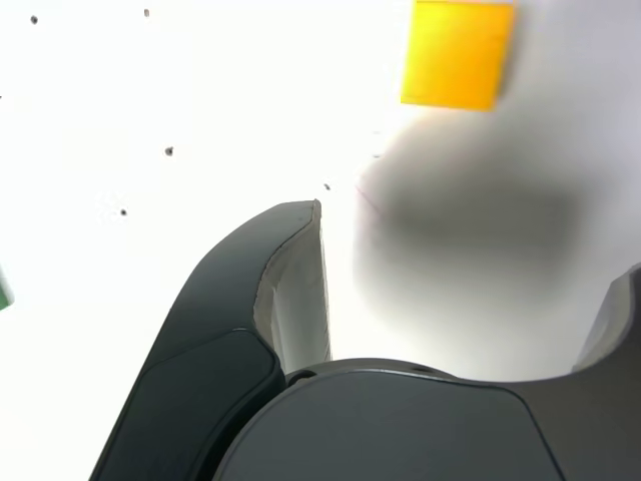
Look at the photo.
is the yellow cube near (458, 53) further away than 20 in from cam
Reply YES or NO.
NO
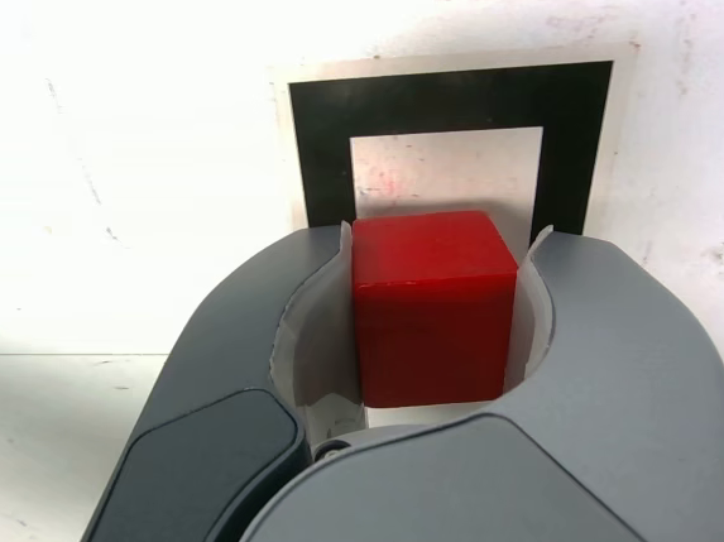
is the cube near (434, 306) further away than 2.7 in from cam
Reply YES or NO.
YES
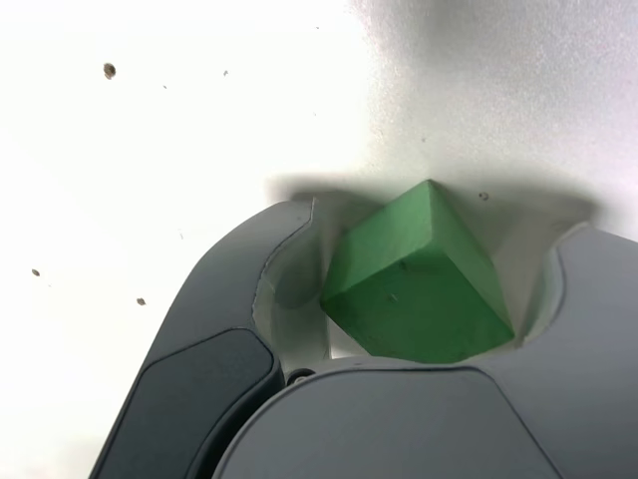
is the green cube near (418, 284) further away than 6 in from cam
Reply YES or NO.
NO
